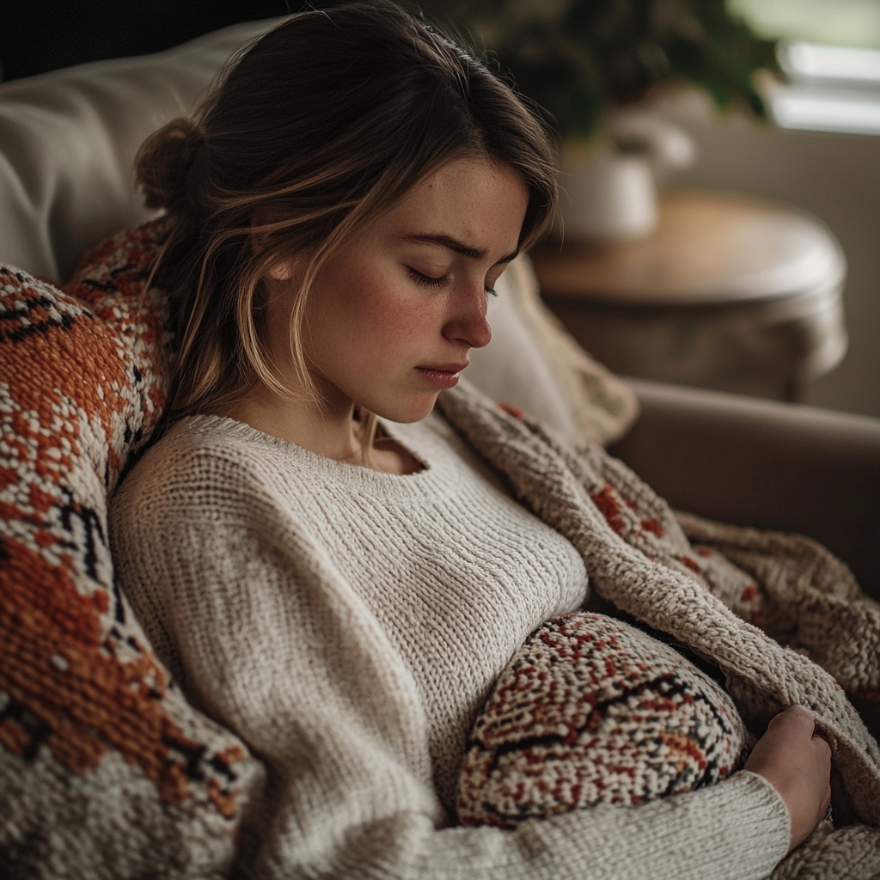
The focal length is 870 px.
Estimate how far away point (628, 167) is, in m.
1.771
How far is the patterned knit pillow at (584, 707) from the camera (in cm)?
62.7
